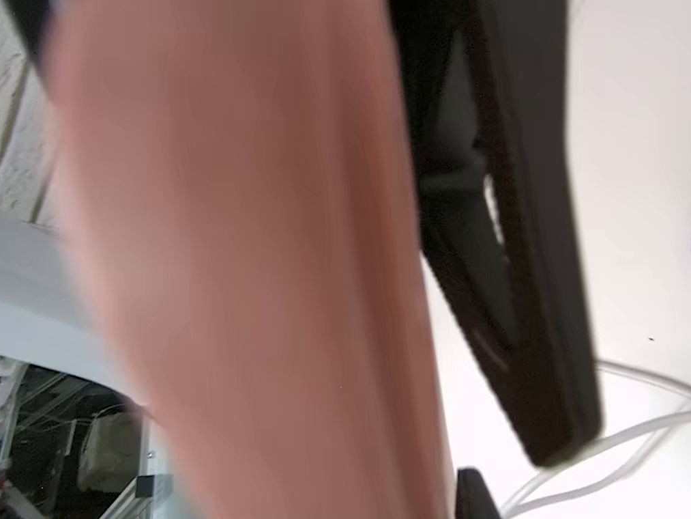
camera-to-surface at [548, 183] distance ... 5.6 centimetres
line length the surface at [17, 52] to the surface at [634, 403] ... 60.2 centimetres
depth reading for the surface at [17, 52] ... 50.4 centimetres
